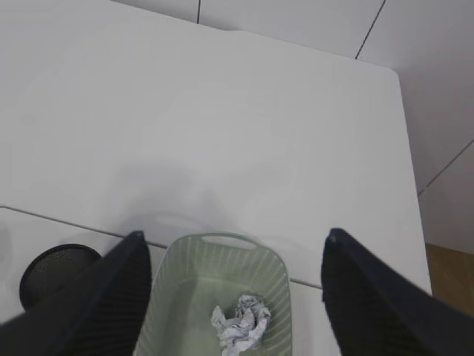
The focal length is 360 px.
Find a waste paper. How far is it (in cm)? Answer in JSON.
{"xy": [241, 322], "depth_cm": 41.2}
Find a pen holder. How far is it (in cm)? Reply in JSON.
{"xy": [52, 271], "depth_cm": 39.9}
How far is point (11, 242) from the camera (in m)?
0.49
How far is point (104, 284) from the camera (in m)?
0.08
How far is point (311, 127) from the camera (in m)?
0.72
